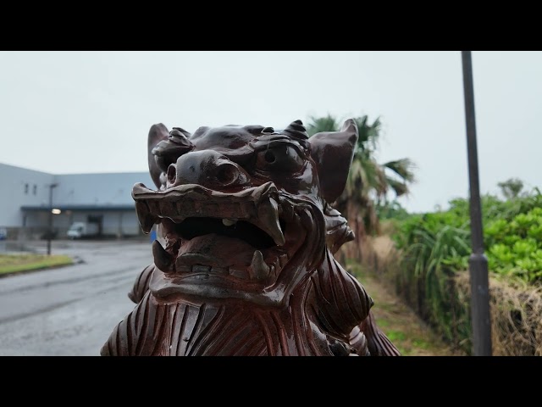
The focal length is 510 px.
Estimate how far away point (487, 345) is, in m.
4.53
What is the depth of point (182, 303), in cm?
172.0
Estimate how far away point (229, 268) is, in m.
1.69
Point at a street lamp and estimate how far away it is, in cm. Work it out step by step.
Pixel: (477, 224)
Edge pixels: (467, 51), (482, 354)
Span in pixels = sqrt((482 - 467)**2 + (354 - 51)**2) = 303 px
True span ~ 270.0 cm
Depth = focal length * true span / span in pixels = 510 * 270.0 / 303 = 454.5 cm
